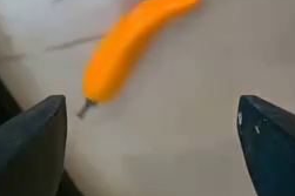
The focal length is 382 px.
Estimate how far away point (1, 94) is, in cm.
16.6
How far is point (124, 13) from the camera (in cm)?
13.2
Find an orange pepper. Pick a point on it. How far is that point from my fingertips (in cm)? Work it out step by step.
Where the fingertips would meet: pixel (157, 116), depth: about 11.0 cm
Orange pepper: pixel (138, 46), depth: about 12.6 cm
Ahead = object depth - fingertip depth = 12.6 - 11.0 = 1.6 cm
Right of the fingertips: about -0.5 cm
Down from the fingertips: about -2.0 cm
Distance = sqrt(ahead^2 + right^2 + down^2) = sqrt(1.6^2 + (-0.5)^2 + (-2.0)^2) = 2.6 cm
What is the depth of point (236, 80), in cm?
13.4
